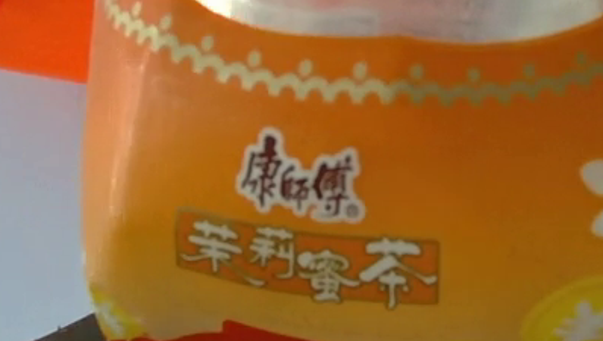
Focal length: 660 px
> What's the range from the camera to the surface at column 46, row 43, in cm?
48.6 cm
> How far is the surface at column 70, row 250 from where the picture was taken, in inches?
28.8 in
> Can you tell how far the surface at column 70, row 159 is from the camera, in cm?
71.7 cm
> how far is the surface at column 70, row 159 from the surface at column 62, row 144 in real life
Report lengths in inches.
0.7 in
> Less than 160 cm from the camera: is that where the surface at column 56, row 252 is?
yes
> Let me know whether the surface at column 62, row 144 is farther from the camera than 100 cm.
no
